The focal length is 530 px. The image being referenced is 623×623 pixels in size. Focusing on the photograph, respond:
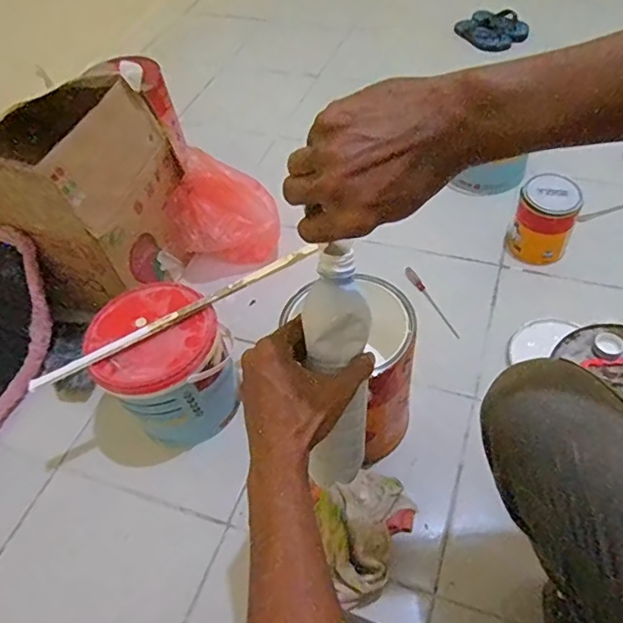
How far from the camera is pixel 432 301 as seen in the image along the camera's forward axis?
97.4 cm

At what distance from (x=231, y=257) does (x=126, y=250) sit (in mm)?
233

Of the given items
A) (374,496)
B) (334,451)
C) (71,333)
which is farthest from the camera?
(71,333)

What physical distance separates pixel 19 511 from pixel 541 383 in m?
0.84

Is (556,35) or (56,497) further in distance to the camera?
(556,35)

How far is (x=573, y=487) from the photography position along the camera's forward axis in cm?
40.3

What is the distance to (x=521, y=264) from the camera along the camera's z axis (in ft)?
3.26

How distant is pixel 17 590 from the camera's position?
759 mm

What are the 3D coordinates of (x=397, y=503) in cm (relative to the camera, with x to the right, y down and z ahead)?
(12.2, 27.2, 73.5)

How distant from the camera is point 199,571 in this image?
0.74 meters

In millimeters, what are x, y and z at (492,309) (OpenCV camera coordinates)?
(336, -4, 952)

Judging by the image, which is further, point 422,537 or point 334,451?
point 422,537

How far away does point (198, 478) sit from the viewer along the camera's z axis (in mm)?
812

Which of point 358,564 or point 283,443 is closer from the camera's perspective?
point 283,443

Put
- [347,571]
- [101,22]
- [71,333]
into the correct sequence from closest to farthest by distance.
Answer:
[347,571] < [71,333] < [101,22]

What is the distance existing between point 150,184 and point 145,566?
0.61m

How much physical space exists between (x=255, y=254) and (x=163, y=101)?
0.43 metres

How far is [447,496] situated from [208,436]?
1.251 ft

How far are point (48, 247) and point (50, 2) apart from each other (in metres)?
1.49

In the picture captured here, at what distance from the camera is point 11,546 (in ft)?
2.61

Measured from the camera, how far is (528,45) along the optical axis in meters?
1.59

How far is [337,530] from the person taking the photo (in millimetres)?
686

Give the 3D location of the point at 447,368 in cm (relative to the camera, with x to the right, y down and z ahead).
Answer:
(23.2, 9.8, 88.3)
